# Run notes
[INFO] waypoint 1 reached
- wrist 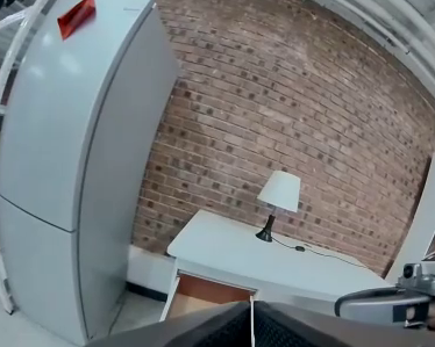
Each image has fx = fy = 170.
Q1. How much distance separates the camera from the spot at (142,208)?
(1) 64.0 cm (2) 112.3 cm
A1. (2) 112.3 cm

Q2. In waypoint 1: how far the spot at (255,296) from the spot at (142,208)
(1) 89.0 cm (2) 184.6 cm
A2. (1) 89.0 cm

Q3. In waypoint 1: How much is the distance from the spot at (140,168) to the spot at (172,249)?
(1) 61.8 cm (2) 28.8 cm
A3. (1) 61.8 cm

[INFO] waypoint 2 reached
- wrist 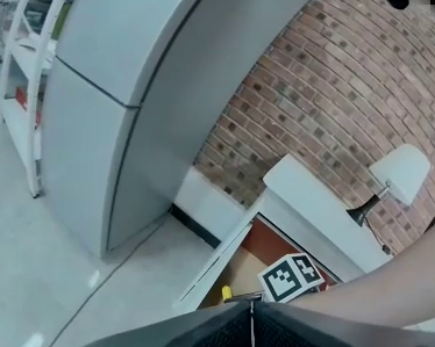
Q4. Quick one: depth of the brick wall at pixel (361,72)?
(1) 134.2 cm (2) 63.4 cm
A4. (2) 63.4 cm

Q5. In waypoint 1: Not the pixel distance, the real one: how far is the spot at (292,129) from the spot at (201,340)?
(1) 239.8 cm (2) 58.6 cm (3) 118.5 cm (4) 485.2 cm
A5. (3) 118.5 cm

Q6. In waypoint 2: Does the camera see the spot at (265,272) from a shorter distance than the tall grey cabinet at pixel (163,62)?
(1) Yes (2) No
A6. (1) Yes

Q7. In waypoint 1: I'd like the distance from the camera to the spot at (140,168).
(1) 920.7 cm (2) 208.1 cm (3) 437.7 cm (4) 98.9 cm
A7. (4) 98.9 cm

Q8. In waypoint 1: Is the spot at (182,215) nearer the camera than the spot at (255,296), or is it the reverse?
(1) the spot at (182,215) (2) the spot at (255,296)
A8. (2) the spot at (255,296)

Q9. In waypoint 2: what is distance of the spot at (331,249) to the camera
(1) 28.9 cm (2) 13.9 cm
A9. (1) 28.9 cm

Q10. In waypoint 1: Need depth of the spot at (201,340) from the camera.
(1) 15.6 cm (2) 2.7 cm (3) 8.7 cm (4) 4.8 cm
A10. (4) 4.8 cm

